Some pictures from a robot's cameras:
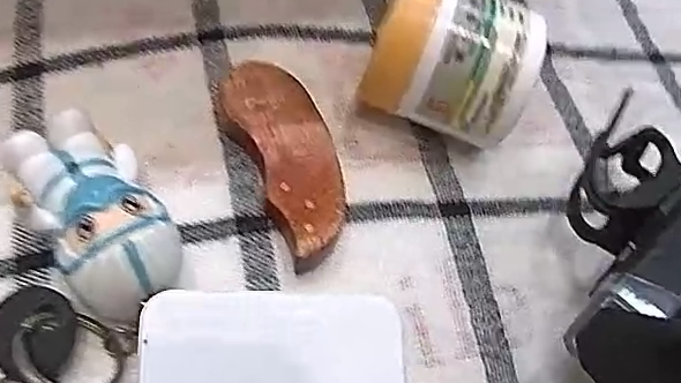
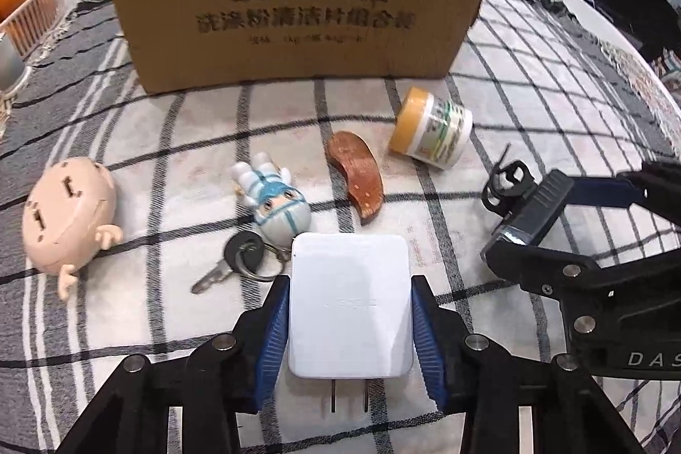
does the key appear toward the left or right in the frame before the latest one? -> left
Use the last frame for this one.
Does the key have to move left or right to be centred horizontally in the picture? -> right
